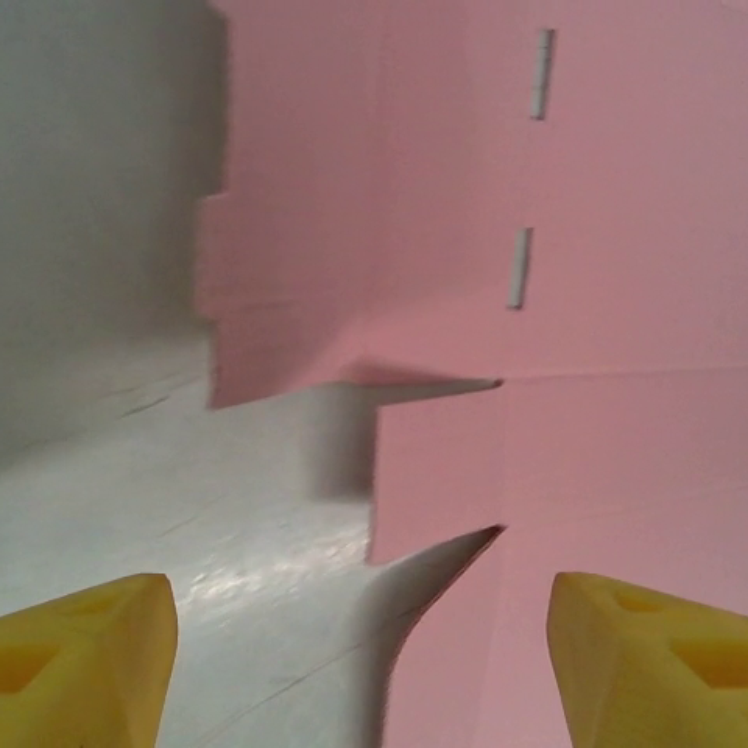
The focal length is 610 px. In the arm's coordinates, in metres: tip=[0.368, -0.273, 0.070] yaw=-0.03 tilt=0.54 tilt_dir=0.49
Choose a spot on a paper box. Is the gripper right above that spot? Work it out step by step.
Paper box: at (644, 236)
Going straight down, the gripper lands at: (258, 500)
Gap right in the picture ≈ 0.111 m
Gap up in the picture ≈ 0.057 m
Picture right, in the arm's axes = (cos(yaw), sin(yaw)) = (cos(-0.03), sin(-0.03)) = (1.000, -0.030)
Picture up, in the arm's axes = (-sin(yaw), cos(yaw)) = (0.030, 1.000)
Move = gap right × picture right + gap up × picture up = 0.111 × (1.000, -0.030) + 0.057 × (0.030, 1.000) = (0.113, 0.054) m
New position = tip + move = (0.368, -0.273) + (0.113, 0.054) = (0.481, -0.219) m
Length of the move = √(0.113² + 0.054²) = 0.125 m
Lined up (within 0.02 m)? 0.125 ≥ 0.02, so no
